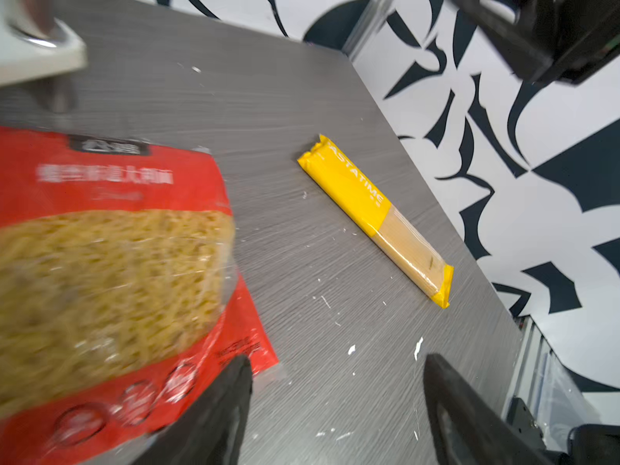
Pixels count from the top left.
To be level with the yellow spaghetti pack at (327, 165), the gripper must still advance 30.3 cm.
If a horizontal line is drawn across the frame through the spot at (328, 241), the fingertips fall below it.
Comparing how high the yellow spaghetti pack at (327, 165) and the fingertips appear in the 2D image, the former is higher.
